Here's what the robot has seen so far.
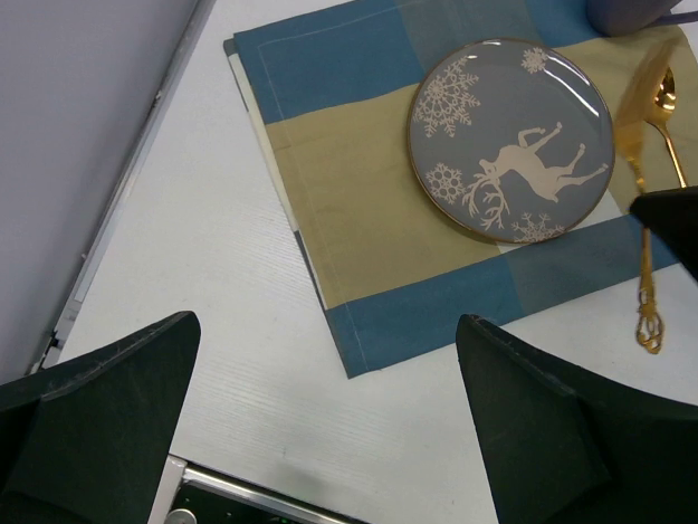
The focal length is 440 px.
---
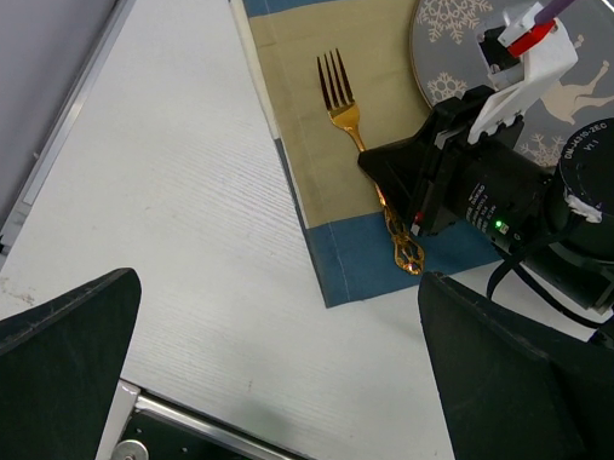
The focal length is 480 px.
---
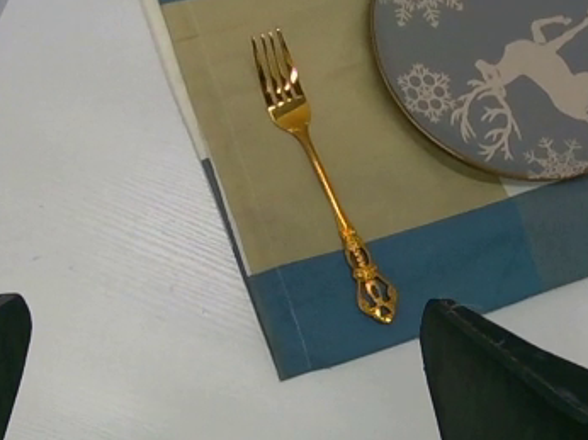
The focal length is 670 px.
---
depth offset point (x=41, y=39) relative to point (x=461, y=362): 0.31 meters
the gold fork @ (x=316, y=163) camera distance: 0.44 meters
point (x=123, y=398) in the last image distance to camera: 0.40 meters
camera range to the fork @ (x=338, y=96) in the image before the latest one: 0.41 meters
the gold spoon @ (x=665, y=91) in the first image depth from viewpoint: 0.46 meters
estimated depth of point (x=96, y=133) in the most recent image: 0.43 meters
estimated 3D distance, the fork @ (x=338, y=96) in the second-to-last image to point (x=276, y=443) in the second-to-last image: 0.30 meters
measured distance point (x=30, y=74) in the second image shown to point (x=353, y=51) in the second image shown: 0.27 meters
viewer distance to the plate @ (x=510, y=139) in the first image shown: 0.45 meters
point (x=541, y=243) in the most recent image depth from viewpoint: 0.44 meters
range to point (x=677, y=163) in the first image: 0.46 meters
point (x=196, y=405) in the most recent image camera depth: 0.40 meters
